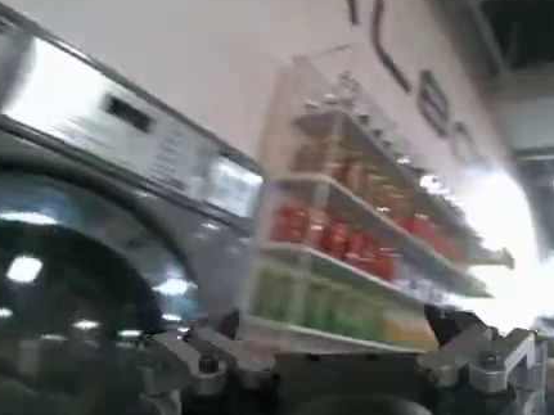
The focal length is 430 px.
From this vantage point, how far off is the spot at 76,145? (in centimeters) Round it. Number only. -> 58
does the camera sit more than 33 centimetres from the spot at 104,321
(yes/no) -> Yes.
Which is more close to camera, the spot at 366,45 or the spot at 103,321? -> spot at 103,321
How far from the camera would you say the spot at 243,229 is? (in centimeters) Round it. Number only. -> 81
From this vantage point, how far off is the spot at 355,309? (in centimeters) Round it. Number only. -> 212
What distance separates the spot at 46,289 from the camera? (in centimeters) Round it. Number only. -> 58
